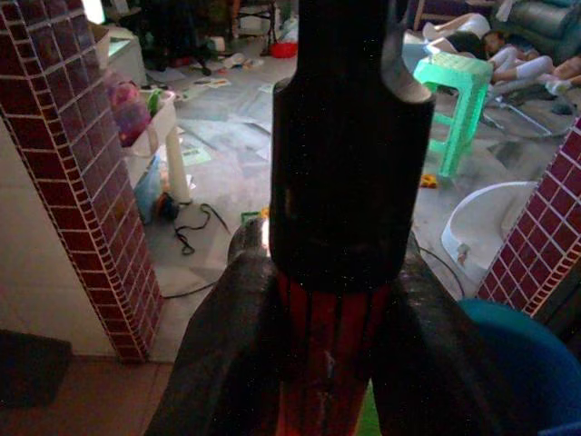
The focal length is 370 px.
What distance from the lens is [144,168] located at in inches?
34.69

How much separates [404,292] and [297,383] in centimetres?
2.9

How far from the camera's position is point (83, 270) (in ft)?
2.117

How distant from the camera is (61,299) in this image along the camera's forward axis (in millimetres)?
719

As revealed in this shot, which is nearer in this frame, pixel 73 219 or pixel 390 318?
pixel 390 318

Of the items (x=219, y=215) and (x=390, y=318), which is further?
(x=219, y=215)

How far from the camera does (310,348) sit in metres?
0.069

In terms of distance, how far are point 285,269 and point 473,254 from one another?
1150mm

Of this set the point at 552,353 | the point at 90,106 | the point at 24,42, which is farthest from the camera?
the point at 552,353

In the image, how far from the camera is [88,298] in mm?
712

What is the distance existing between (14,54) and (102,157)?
215mm

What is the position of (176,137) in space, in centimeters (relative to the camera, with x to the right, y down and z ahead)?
(-37.2, -25.1, 116.8)

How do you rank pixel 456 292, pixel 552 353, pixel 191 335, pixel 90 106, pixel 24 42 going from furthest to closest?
pixel 456 292, pixel 552 353, pixel 90 106, pixel 24 42, pixel 191 335

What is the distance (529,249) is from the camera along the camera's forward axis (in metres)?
0.789

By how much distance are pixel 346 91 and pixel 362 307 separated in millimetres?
36

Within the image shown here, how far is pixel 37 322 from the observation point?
0.774 meters

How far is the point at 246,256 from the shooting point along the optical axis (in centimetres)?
7.1

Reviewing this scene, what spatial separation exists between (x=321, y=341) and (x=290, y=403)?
0.073 ft

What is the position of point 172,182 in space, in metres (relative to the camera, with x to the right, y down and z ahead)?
(-0.412, -0.118, 1.248)

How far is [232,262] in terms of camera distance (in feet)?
0.246

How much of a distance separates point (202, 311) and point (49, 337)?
3.100 ft

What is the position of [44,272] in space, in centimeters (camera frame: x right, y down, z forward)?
(-44.9, 9.8, 66.3)

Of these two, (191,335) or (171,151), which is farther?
(171,151)
